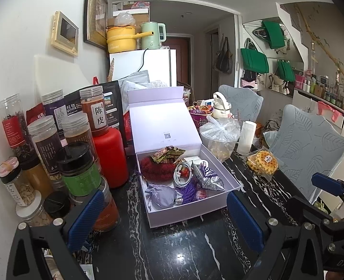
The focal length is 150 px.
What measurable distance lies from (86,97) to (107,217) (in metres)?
0.267

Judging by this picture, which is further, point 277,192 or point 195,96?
point 195,96

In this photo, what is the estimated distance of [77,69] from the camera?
0.533 m

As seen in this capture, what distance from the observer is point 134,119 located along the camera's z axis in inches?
20.27

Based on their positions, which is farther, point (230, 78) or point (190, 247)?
point (230, 78)

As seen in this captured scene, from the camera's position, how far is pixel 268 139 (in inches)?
65.22

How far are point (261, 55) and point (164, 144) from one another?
2113mm

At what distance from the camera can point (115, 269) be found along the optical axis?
0.604 feet

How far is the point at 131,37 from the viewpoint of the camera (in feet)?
2.839

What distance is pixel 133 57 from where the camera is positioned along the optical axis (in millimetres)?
963

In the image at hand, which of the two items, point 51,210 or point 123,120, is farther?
point 123,120

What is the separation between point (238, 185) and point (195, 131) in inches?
10.06

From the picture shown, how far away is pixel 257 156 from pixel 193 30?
366.5cm

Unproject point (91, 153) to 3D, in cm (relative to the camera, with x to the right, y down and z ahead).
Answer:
(-13.8, 2.1, 22.6)

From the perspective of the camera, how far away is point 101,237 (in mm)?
244

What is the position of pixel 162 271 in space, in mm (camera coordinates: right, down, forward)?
(-14, 241, 192)

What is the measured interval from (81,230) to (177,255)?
0.787 feet

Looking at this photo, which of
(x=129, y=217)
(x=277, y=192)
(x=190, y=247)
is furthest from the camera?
(x=277, y=192)

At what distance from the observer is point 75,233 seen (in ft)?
0.194

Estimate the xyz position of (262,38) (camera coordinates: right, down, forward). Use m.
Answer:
(1.443, -1.614, 1.593)

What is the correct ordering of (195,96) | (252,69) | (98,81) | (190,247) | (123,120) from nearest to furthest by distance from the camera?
(190,247) → (123,120) → (98,81) → (252,69) → (195,96)

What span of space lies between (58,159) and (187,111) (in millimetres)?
477

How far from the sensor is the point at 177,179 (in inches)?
15.60
